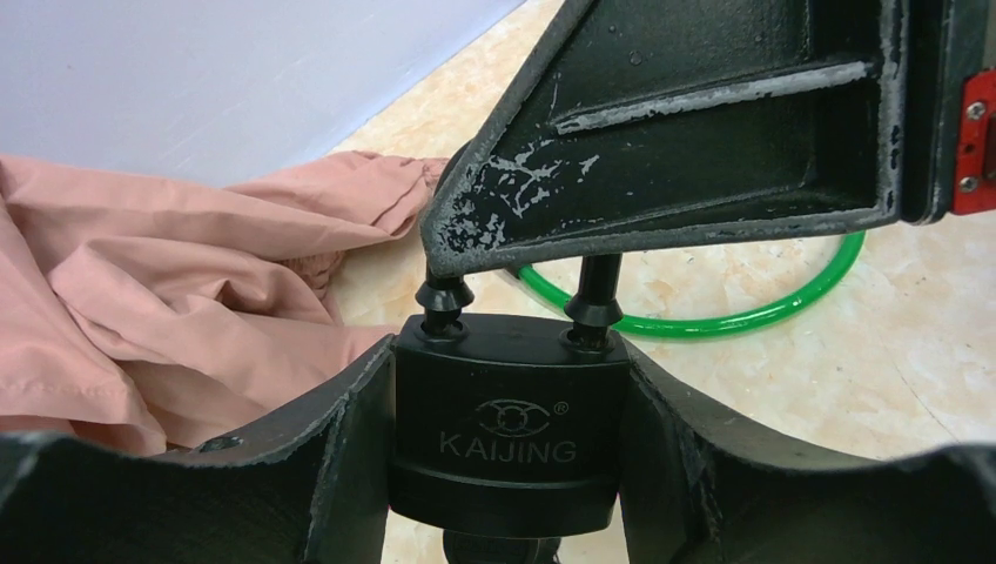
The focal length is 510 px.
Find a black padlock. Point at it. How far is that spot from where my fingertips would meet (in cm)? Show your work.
Where the fingertips would meet: pixel (506, 348), depth ≈ 14.9 cm
Black padlock: pixel (510, 396), depth ≈ 11.0 cm
Forward = object depth − fingertip depth = 11.0 − 14.9 = -3.9 cm
Right of the fingertips ≈ 0.1 cm
Down from the fingertips ≈ 0.5 cm
Straight-line distance = √(forward² + right² + down²) = √((-3.9)² + 0.1² + 0.5²) = 3.9 cm
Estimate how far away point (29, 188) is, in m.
0.302
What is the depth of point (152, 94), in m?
0.465
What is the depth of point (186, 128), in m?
0.499
